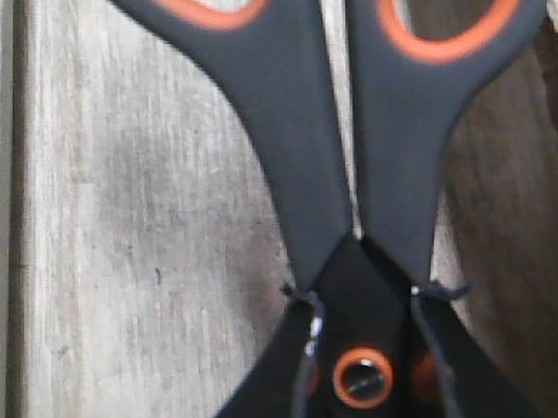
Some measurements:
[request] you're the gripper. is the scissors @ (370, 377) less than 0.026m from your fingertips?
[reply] Yes.
